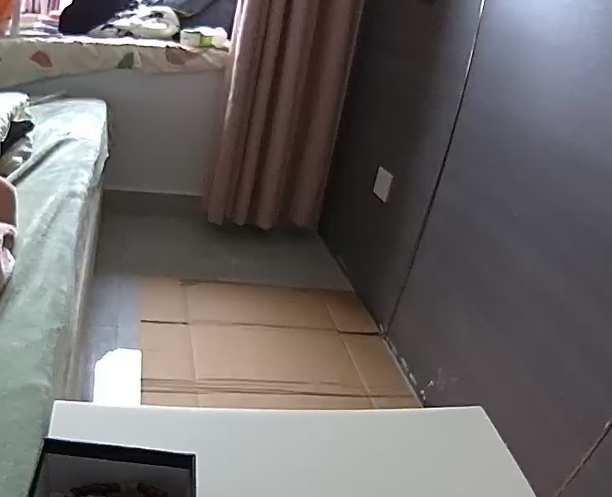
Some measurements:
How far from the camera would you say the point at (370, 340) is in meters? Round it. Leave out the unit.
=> 1.4
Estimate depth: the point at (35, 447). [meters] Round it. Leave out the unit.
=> 0.3
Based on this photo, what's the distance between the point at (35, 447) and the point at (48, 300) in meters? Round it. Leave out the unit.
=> 0.2
